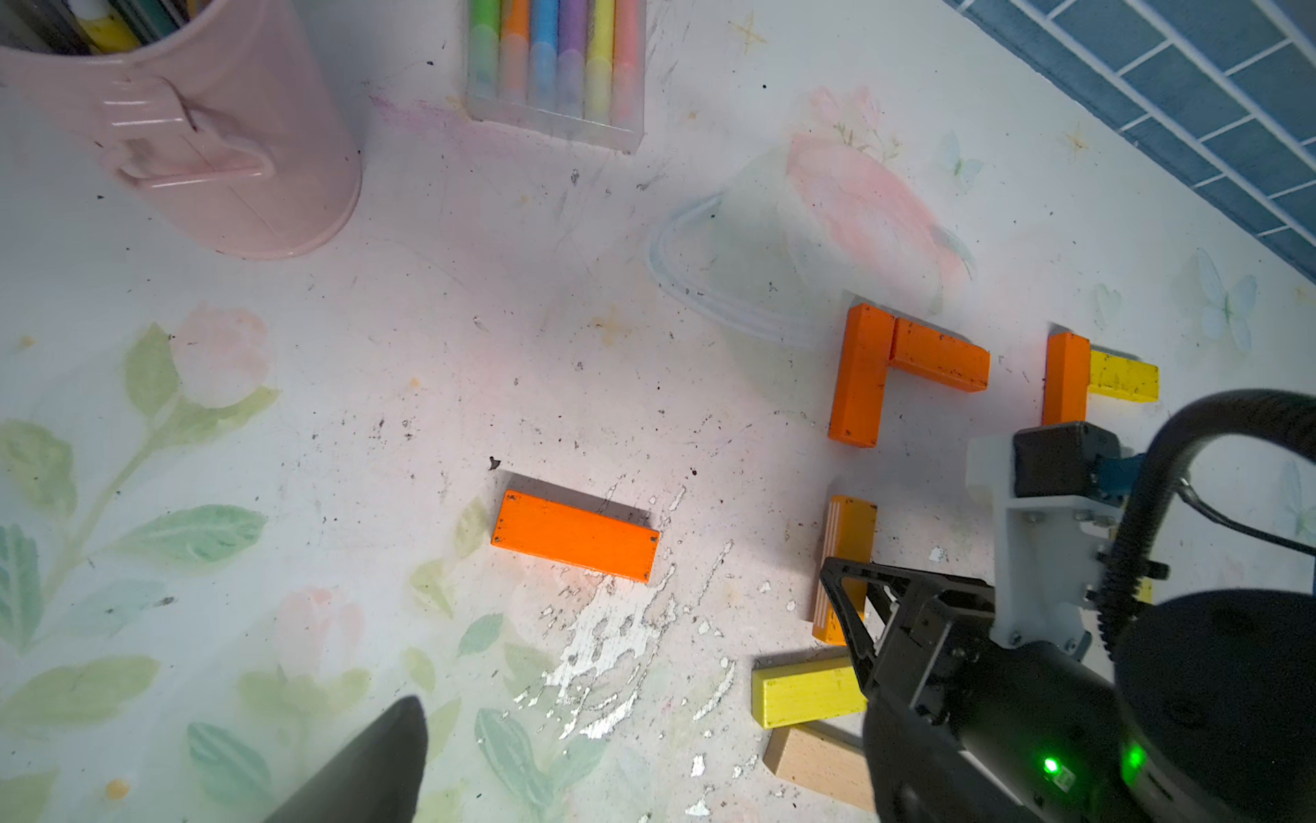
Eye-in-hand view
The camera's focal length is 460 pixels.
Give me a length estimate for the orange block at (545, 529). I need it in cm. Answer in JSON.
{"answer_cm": 9}
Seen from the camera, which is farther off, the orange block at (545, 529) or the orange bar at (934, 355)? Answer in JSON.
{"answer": "orange bar"}
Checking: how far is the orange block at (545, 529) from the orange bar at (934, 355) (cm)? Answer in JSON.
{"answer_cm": 29}
